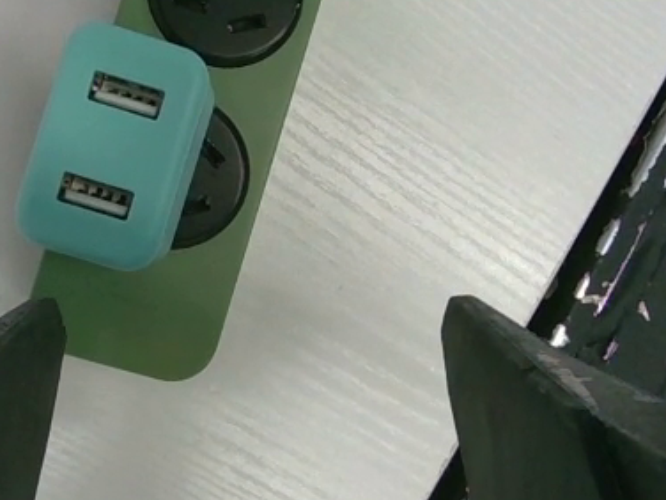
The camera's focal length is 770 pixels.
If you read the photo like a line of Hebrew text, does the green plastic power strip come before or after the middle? after
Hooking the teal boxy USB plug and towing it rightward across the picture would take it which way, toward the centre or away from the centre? toward the centre
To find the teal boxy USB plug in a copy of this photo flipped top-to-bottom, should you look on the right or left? left
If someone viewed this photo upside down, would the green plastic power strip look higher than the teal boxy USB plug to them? yes
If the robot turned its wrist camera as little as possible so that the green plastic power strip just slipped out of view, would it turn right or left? right
